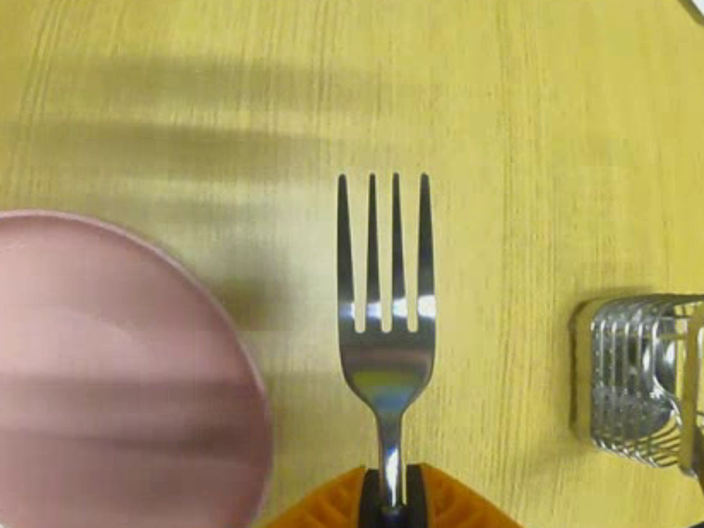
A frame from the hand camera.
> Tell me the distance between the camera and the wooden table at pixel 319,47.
approx. 281 mm
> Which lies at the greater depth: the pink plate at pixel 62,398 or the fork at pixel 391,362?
the pink plate
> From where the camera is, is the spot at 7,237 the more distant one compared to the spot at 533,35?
no
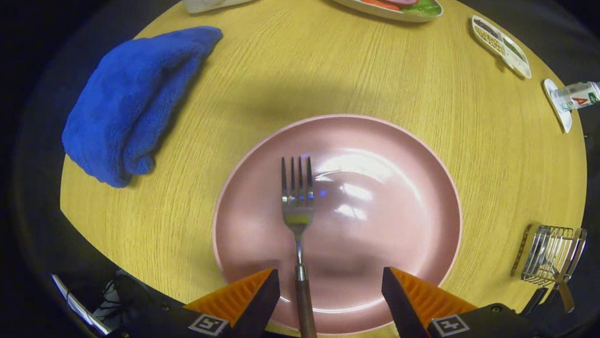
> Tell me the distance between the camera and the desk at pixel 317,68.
approx. 198 mm
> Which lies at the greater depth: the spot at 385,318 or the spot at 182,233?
the spot at 182,233
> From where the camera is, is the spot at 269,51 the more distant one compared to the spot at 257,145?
yes
